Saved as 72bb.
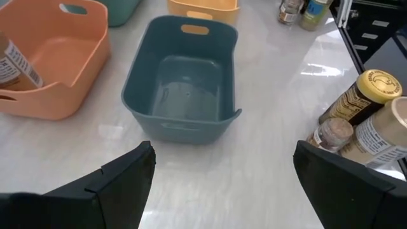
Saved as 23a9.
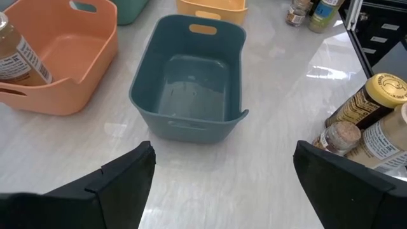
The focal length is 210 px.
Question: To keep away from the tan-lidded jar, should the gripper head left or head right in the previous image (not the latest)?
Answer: left

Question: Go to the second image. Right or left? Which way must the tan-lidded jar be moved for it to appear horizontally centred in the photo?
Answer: right

